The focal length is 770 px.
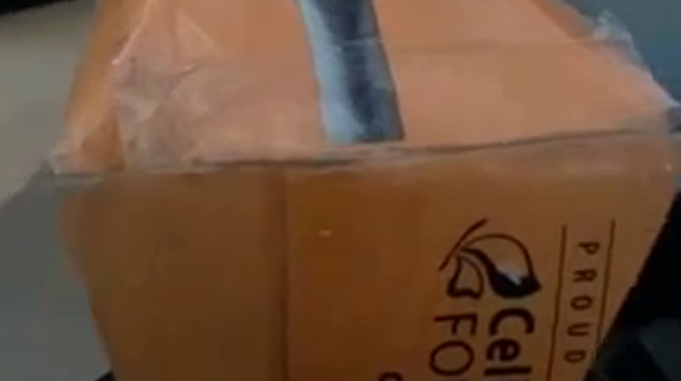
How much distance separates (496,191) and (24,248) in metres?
0.433

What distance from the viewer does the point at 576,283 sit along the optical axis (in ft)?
0.216

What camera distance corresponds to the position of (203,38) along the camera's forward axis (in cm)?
6.3

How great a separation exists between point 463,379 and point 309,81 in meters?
0.031

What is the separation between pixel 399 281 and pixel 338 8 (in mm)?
23

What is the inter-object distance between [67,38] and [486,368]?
54.0cm

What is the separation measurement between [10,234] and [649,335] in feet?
1.198

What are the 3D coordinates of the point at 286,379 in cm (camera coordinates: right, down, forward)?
(-0.5, 1.7, 6.7)

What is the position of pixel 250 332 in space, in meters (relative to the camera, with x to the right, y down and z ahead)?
(-0.008, 0.012, 0.064)

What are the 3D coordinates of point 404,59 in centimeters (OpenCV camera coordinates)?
(0.5, -1.0, 6.3)

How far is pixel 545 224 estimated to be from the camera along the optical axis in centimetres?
6.3

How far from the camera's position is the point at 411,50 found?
6.3cm

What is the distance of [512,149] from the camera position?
2.35 inches

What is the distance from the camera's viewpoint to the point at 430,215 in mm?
61

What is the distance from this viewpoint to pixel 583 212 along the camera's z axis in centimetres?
6.2

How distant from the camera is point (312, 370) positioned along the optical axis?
0.066 m

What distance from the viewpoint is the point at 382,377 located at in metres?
0.068
